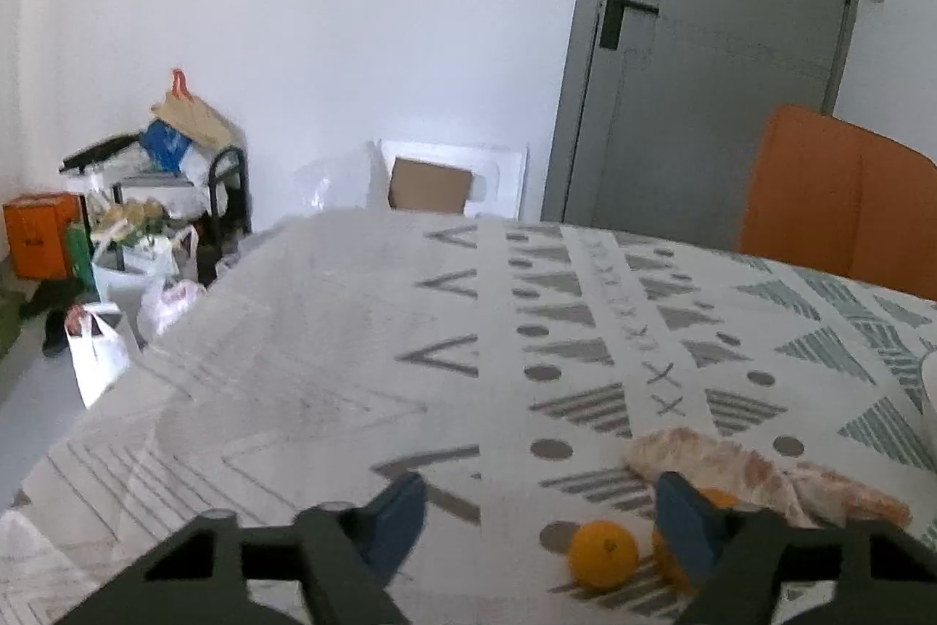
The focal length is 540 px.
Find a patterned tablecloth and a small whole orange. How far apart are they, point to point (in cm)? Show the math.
Patterned tablecloth: pixel (332, 378), depth ≈ 25.3 cm
Small whole orange: pixel (604, 554), depth ≈ 17.5 cm
Gap across the image ≈ 13.8 cm
Depth gap = 25.3 - 17.5 = 7.8 cm
Total distance = √(gap across the image² + depth gap²) = √(13.8² + 7.8²) = 15.9 cm
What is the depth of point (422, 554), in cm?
18.1
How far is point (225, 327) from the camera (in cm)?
27.4
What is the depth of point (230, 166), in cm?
144.3
